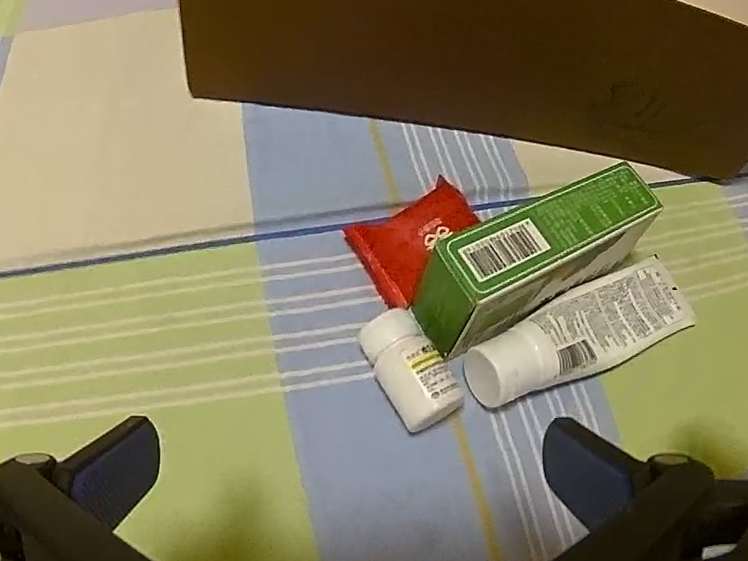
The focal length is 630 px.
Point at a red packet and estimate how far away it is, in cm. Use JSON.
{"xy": [392, 250], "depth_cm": 28.4}
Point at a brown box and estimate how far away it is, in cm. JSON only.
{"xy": [294, 12], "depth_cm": 26.7}
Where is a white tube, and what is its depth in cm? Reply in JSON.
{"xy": [620, 313], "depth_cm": 28.5}
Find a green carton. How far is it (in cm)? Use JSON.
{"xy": [494, 272], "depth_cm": 23.5}
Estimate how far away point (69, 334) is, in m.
0.258
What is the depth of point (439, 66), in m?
0.293
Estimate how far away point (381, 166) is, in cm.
31.9
